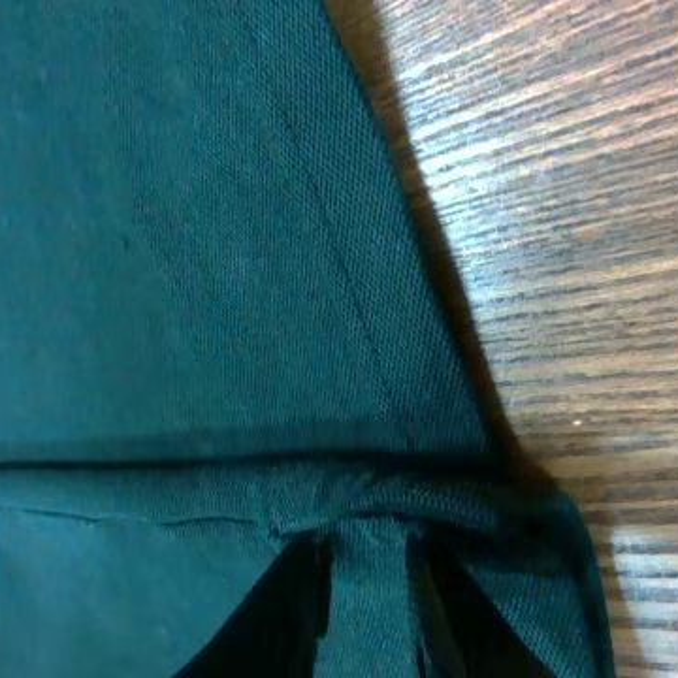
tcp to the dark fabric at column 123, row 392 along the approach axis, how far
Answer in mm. ~55 millimeters.
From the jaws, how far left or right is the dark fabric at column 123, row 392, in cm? Left 5.8 centimeters.
